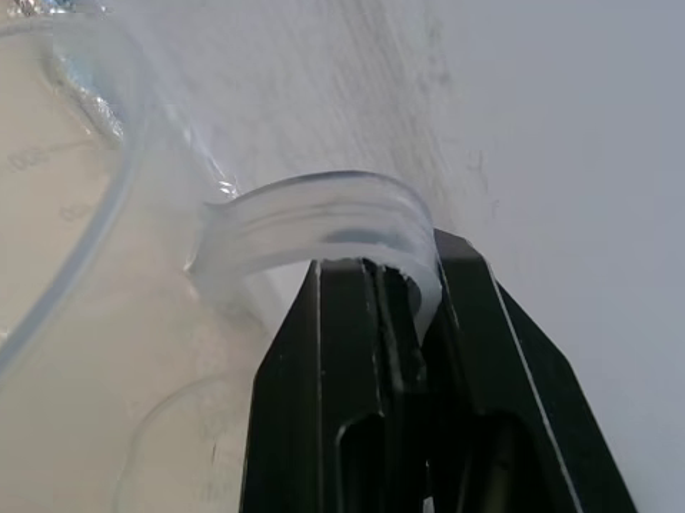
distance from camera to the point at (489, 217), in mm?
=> 640 millimetres.
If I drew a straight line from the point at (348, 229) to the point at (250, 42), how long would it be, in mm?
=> 505 millimetres.
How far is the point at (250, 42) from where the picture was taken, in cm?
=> 53.1 centimetres.
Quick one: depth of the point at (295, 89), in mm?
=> 556 millimetres.
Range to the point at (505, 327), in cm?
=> 6.7 centimetres.
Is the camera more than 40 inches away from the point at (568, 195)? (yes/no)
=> No.
